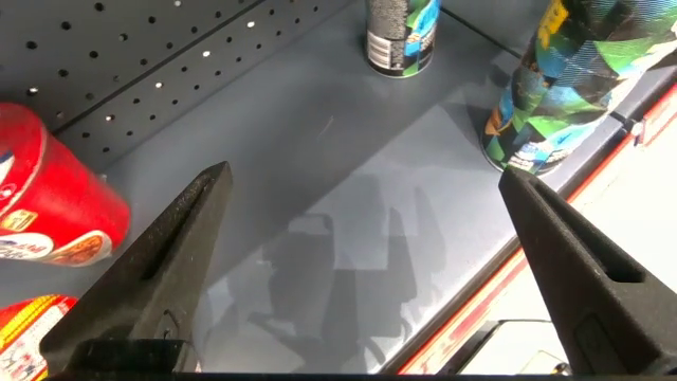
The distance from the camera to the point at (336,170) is 29 centimeters.
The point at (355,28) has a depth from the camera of 36 centimeters.
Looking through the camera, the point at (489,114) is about 31 centimeters away.
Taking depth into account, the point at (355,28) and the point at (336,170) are 17 centimeters apart.
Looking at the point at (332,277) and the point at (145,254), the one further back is the point at (332,277).
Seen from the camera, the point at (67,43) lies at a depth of 23 centimeters.
